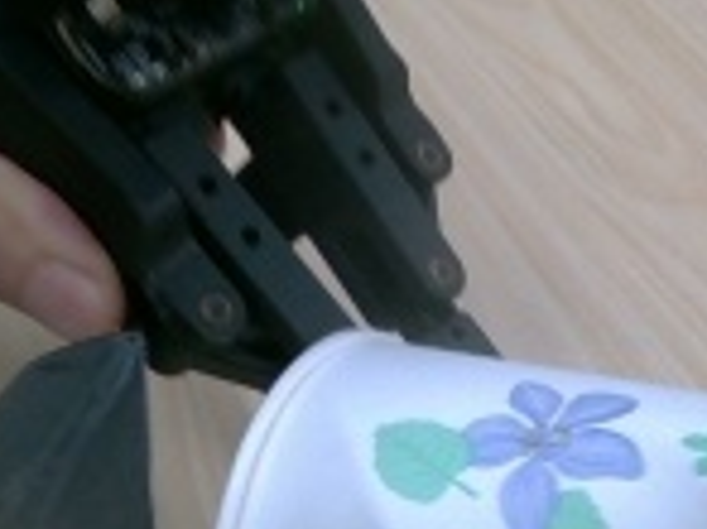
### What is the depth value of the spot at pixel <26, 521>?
7.2 centimeters

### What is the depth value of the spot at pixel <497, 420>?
12.1 centimeters

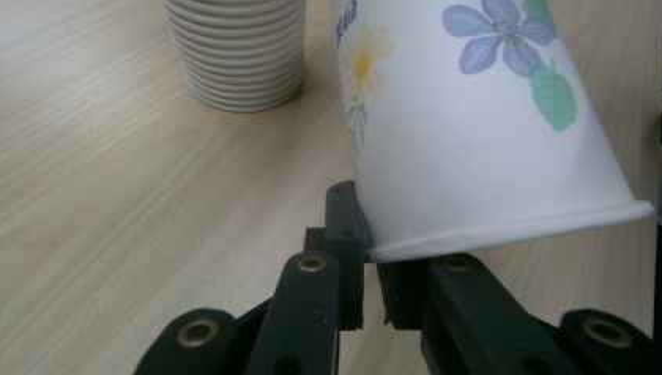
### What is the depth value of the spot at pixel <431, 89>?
7.1 centimeters

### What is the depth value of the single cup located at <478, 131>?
6.7 centimeters

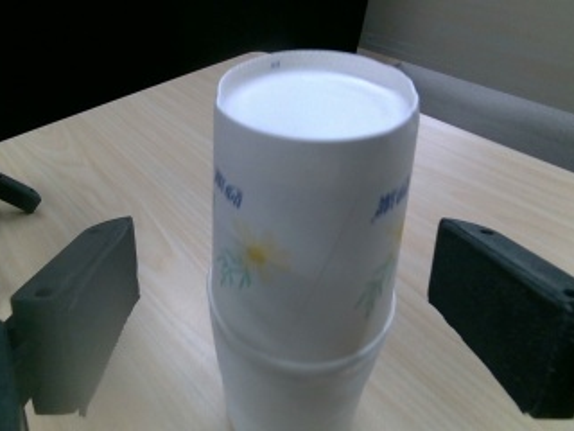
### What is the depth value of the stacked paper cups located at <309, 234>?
10.9 centimeters

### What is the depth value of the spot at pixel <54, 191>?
36.6 centimeters

